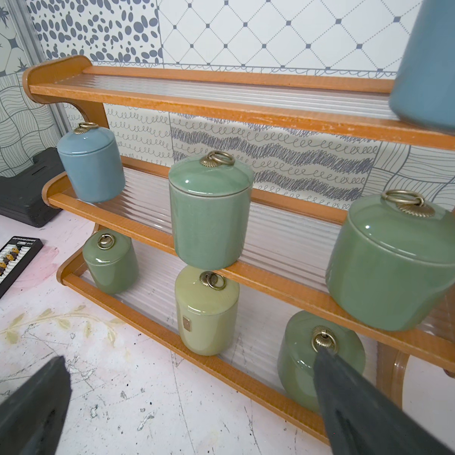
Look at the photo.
what's the side-to-side gap from the fingers to the sage green canister at <108, 253>
Answer in a sentence.

To line the gripper up with the sage green canister at <108, 253>, it needs to move 121 millimeters left.

Please estimate how far the sage green canister at <108, 253> lies ahead of the gripper tips along its pointing axis. Answer in a sentence.

The gripper's remaining advance to be level with the sage green canister at <108, 253> is 250 millimeters.

